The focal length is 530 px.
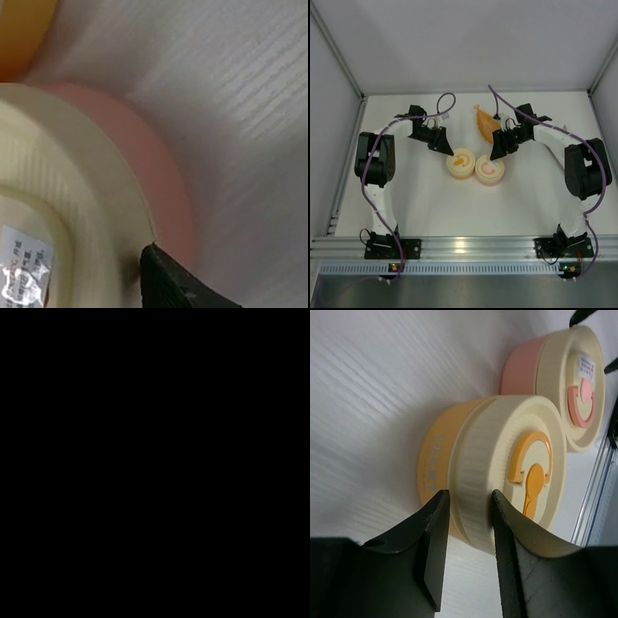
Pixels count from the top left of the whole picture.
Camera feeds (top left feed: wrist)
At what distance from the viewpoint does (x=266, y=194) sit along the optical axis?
0.618 feet

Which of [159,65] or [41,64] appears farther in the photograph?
[41,64]

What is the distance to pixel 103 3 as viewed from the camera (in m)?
0.202

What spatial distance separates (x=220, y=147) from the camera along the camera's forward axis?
19.2 centimetres

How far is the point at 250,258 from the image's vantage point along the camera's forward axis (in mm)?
194

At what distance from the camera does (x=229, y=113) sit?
0.189m

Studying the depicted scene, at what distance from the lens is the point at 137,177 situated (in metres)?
0.164

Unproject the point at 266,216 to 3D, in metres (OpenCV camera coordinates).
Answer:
(0.038, 0.022, 0.190)

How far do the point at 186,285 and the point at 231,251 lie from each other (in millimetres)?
87

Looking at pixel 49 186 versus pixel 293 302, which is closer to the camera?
pixel 49 186

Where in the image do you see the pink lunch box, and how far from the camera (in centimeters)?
(15, 263), 15.8 centimeters

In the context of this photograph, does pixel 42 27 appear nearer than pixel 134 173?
No

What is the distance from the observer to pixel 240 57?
0.185 metres

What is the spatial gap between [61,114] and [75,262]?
4.4 centimetres

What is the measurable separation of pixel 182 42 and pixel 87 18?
0.040 metres

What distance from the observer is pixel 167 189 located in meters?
0.182

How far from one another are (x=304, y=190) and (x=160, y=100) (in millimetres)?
58

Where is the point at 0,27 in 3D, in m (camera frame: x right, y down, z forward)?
(-0.054, -0.045, 0.184)
